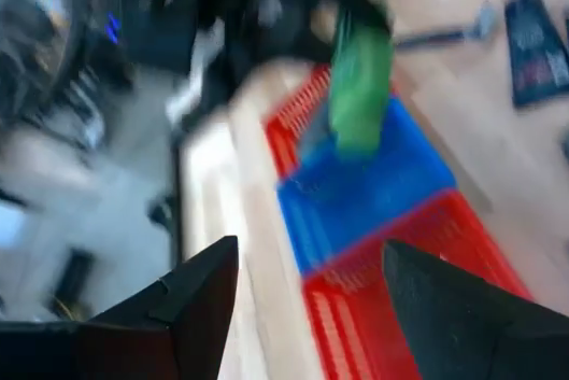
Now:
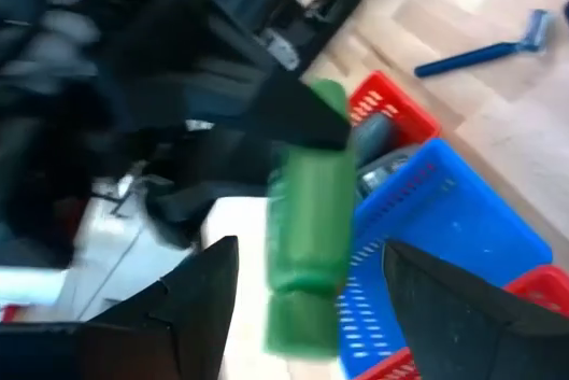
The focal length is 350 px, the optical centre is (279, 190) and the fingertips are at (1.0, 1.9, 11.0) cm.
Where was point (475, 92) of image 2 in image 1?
[432, 66]
